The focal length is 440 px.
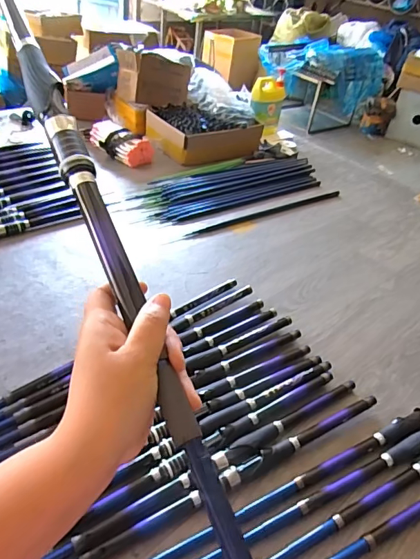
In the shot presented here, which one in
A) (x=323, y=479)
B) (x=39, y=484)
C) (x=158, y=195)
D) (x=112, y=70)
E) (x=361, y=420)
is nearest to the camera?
(x=39, y=484)

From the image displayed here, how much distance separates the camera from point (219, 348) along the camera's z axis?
809 mm

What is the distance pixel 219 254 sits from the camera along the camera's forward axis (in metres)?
1.09

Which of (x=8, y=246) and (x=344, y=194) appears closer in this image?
(x=8, y=246)

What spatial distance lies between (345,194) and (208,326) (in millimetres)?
836

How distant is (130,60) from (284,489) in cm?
144.3

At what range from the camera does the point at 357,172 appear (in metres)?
1.64

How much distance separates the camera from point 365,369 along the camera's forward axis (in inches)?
33.08

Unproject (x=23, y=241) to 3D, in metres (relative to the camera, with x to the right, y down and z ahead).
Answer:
(-0.444, -0.091, 1.048)

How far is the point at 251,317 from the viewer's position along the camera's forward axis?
906 millimetres

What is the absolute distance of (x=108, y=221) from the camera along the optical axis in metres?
0.34

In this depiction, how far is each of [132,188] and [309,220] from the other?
52.7 cm

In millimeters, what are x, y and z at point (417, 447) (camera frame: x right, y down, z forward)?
(330, 268, 701)

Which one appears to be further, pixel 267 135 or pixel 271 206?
pixel 267 135

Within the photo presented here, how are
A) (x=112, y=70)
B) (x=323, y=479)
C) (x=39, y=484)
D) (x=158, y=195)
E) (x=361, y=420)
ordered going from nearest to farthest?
(x=39, y=484)
(x=323, y=479)
(x=361, y=420)
(x=158, y=195)
(x=112, y=70)

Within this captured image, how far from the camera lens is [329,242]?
1.19 meters

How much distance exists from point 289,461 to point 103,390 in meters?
0.50

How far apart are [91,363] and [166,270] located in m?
0.78

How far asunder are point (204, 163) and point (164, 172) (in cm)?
17.7

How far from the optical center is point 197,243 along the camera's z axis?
112.0cm

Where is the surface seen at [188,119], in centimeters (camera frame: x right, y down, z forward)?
(-7.5, -55.0, 151.7)

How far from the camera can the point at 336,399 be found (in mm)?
775

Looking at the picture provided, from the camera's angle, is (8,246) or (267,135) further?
(267,135)
